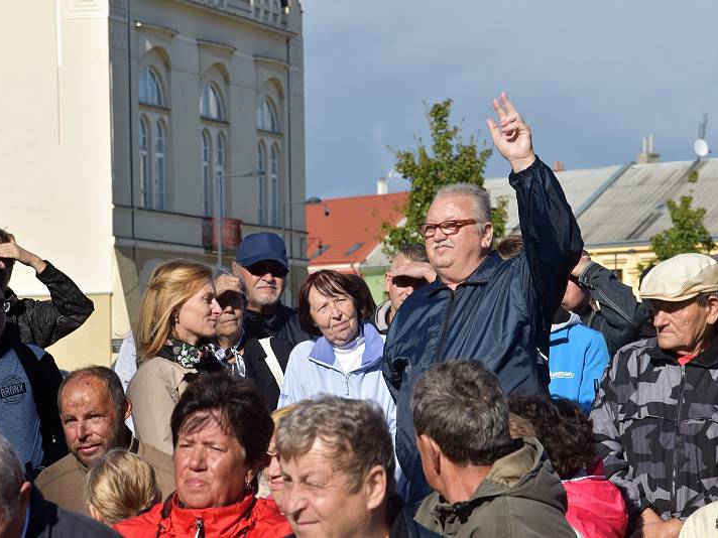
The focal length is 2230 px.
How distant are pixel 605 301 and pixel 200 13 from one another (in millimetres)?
58700

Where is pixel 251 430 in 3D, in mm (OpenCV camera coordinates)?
(-381, 575, 7930)

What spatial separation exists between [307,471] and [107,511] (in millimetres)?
2254

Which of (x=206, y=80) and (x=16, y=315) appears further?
(x=206, y=80)

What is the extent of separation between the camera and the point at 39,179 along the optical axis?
65676 millimetres

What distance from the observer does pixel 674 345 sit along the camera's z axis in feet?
32.7

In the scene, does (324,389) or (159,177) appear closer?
(324,389)

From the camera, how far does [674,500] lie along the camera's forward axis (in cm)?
980

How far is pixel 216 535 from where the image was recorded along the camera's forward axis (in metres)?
7.64

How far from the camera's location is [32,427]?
10952 mm

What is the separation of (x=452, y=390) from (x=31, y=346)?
15.0 feet

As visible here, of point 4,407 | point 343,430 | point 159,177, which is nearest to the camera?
point 343,430

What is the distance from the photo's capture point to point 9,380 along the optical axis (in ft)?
35.6

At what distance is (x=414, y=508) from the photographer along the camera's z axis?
926 centimetres

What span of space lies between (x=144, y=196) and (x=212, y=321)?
56838 millimetres

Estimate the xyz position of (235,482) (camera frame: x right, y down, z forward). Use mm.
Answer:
(-431, 745, 7797)

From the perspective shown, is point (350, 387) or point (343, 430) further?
point (350, 387)

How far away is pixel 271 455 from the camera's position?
27.0 ft

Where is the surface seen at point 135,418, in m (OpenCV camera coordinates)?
(-1.01, 0.67, 10.05)

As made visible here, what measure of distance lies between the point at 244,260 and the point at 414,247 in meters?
1.08

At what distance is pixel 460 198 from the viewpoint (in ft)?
32.7

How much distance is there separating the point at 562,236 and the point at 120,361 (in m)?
3.44

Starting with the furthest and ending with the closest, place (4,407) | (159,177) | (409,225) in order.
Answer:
1. (159,177)
2. (409,225)
3. (4,407)
